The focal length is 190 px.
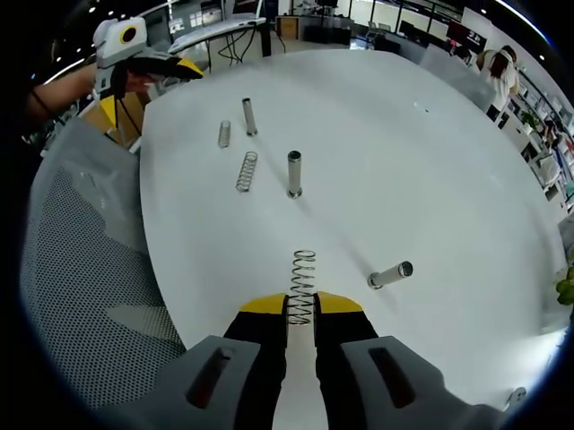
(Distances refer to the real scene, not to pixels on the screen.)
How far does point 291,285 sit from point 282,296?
0.195ft

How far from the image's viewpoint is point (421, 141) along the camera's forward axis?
0.27 m

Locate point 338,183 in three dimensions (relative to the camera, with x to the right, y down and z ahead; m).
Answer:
(0.050, -0.033, 0.215)

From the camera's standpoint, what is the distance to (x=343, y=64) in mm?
445

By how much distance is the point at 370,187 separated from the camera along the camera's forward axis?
0.700 ft

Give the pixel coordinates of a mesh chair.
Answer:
(91, 270)

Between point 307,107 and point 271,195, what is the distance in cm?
19.4

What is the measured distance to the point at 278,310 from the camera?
0.09 meters

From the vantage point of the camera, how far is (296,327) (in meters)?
0.14

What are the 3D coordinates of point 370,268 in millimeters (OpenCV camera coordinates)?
(73, 55, 168)

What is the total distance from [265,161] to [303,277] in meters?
0.15

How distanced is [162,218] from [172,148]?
0.13m

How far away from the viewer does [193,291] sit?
15.4cm

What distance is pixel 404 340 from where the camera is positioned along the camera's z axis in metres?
0.13

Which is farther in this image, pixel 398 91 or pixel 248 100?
pixel 398 91

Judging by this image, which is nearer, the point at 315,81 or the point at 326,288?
the point at 326,288

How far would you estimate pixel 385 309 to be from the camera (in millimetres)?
148

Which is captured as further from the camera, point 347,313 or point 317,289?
point 317,289
